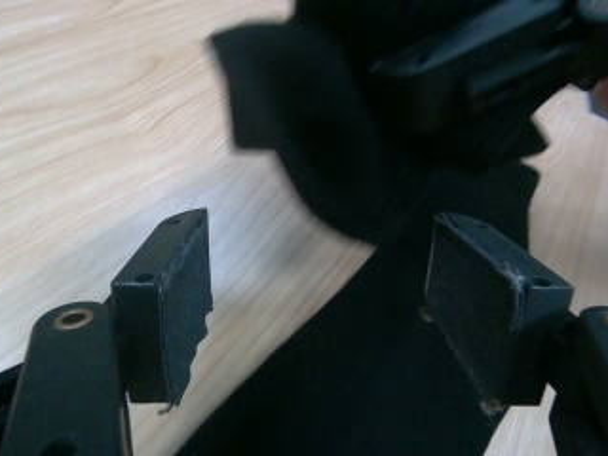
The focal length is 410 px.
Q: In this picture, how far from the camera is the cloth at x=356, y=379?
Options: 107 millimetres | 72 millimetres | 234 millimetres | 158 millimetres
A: 158 millimetres
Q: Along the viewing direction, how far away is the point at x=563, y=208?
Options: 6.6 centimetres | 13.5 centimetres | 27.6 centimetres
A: 27.6 centimetres
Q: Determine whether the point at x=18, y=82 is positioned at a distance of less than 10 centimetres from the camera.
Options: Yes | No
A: No
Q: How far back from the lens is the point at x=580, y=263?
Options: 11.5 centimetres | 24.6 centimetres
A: 24.6 centimetres
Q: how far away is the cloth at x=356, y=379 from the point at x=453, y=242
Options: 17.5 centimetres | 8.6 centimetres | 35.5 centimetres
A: 8.6 centimetres
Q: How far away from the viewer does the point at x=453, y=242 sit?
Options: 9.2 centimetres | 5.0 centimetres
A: 9.2 centimetres
